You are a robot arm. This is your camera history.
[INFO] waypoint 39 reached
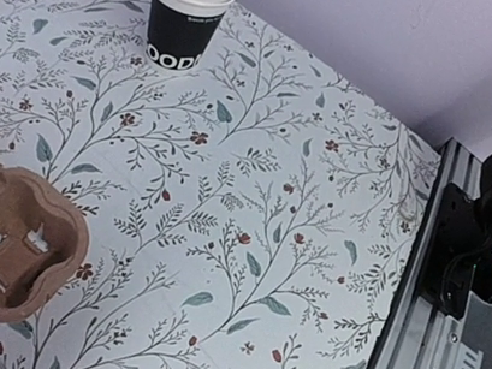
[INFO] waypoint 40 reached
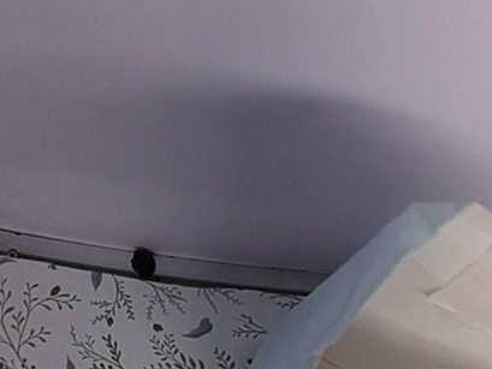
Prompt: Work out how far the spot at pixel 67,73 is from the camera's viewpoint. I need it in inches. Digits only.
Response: 8

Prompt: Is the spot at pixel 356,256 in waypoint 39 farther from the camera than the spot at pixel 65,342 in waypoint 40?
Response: Yes

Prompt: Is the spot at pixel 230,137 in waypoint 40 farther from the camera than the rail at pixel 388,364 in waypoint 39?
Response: No

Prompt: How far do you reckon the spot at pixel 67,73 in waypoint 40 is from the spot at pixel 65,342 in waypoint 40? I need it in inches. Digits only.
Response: 9

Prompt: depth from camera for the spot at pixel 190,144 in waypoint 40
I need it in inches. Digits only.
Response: 10

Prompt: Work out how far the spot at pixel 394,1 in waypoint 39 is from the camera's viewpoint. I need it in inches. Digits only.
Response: 21

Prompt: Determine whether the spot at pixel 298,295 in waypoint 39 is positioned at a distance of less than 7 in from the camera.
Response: No

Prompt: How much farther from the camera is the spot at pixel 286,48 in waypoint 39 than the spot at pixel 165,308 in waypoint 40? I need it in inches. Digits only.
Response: 8

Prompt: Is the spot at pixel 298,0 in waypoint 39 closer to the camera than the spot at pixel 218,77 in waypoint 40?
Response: No

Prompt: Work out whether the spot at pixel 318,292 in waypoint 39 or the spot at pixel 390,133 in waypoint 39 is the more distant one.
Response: spot at pixel 390,133 in waypoint 39

